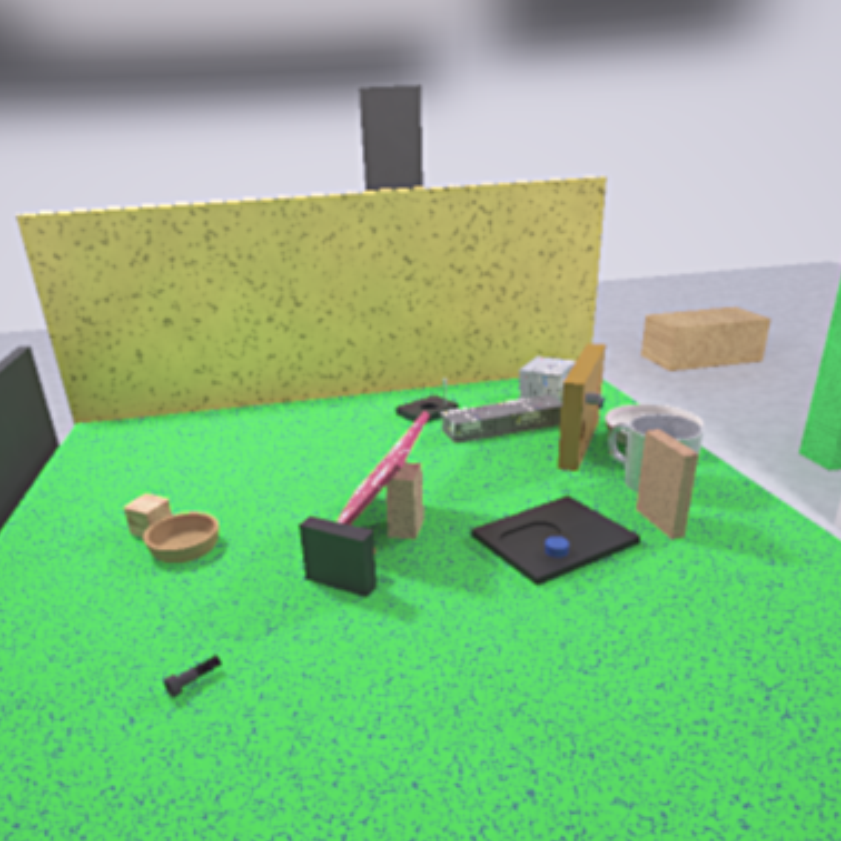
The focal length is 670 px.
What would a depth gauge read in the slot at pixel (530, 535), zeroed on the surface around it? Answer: Approx. 0.4 cm.
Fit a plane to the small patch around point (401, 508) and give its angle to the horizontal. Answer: Approx. 90°.
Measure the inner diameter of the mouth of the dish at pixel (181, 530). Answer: Approx. 7.6 cm.
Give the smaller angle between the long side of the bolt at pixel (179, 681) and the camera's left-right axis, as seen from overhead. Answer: Approx. 46°.
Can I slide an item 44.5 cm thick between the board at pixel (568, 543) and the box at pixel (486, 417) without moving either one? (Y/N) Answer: N.
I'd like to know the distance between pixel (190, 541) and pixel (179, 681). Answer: Approx. 25.8 cm.
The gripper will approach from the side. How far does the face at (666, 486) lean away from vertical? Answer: Approx. 0°.
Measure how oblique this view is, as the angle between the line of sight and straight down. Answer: Approx. 68°.
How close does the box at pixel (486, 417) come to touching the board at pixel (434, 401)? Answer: Approx. 4.4 cm.
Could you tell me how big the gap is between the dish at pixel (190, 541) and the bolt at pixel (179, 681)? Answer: Approx. 18.1 cm.
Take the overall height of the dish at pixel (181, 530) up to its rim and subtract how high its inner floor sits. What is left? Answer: Approx. 2.1 cm.
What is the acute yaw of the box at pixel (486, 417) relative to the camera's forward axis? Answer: Approx. 71°.
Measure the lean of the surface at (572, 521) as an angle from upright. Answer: Approx. 90°.
